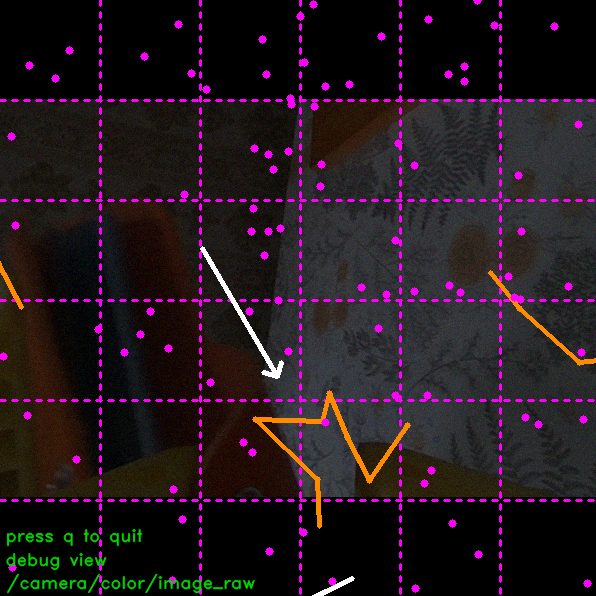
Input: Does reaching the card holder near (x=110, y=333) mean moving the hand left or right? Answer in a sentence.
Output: In the photo, the card holder near (x=110, y=333) is found to the left of the gripper.
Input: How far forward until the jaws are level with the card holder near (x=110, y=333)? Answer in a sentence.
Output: The axial distance from the jaws to the card holder near (x=110, y=333) is 3.1 centimetres.
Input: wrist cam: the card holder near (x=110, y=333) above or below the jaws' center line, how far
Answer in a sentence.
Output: In gripper coordinates, the vertical delta from the gripper's pointing axis to the card holder near (x=110, y=333) is 0.8 centimetres up.
